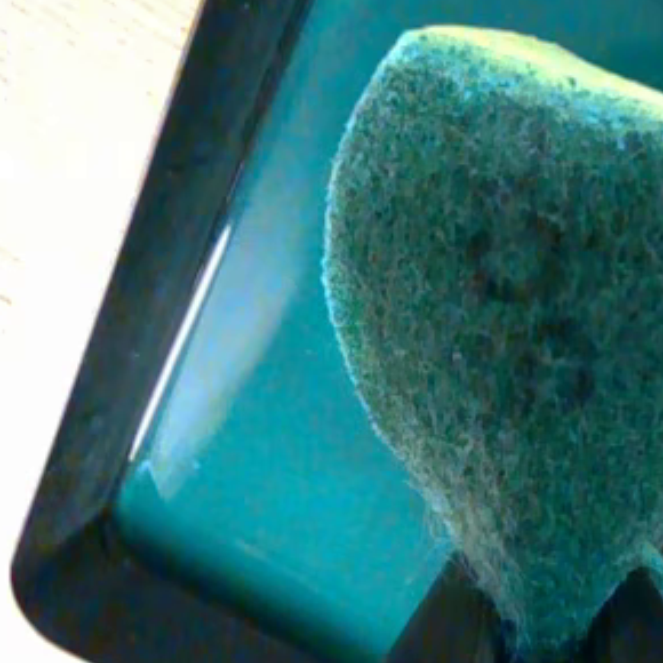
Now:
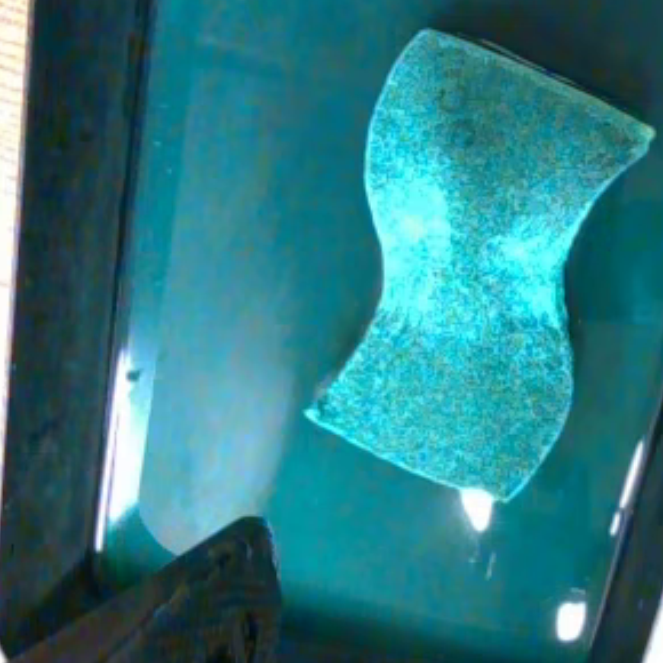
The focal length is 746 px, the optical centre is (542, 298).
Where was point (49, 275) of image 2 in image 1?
[137, 280]
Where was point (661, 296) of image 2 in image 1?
out of view
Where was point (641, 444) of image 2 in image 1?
hidden
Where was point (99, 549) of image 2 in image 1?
[115, 508]
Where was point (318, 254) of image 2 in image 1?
hidden
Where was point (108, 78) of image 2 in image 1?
[236, 106]
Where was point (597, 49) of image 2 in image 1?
out of view
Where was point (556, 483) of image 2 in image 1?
hidden
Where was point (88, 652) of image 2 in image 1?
on the gripper
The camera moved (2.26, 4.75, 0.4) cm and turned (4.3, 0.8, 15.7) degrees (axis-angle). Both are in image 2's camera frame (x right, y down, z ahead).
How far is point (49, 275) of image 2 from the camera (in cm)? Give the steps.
In image 1: (137, 280)
Lens distortion: small
Without the rotation = (137, 280) rotated by (-4.3, -0.8, -15.7) degrees = (139, 449)
Parallax in y = 449 - 275 = 174 px
Pixels from centre = 449 - 298 = 151 px
Depth = (focal length × move down - pixels from centre × move ahead) / parallax = (746 × 4.75 - 151 × 0.4) / 174 = (3543.5 - 60.4) / 174 = 3483.1 / 174 = 20.0 cm
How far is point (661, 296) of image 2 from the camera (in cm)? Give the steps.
In image 1: out of view, so can't triangulate
Depth ≈ 22.7 cm
